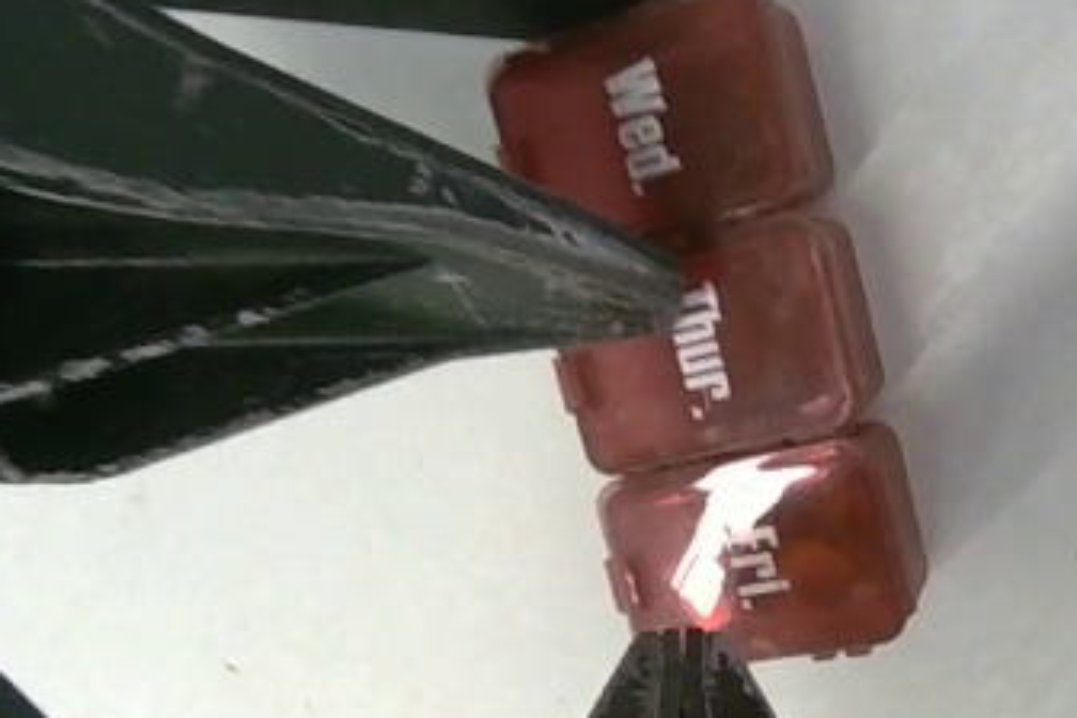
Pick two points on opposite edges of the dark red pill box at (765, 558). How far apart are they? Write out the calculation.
Physical size ≈ 2.7 cm
Endpoints: (744, 458), (787, 655)
Size in pixels = sqrt((787 - 744)^2 + (655 - 458)^2) = 202 px
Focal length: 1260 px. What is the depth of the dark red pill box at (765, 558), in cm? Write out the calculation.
Distance = focal length * physical size / size in pixels = 1260 * 2.7 / 202 = 16.8 cm
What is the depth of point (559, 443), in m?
0.198
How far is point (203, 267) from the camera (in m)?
0.128
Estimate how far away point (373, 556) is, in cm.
21.7
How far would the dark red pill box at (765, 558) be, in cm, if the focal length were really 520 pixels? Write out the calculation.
Distance = focal length * physical size / size in pixels = 520 * 2.7 / 202 = 7.0 cm
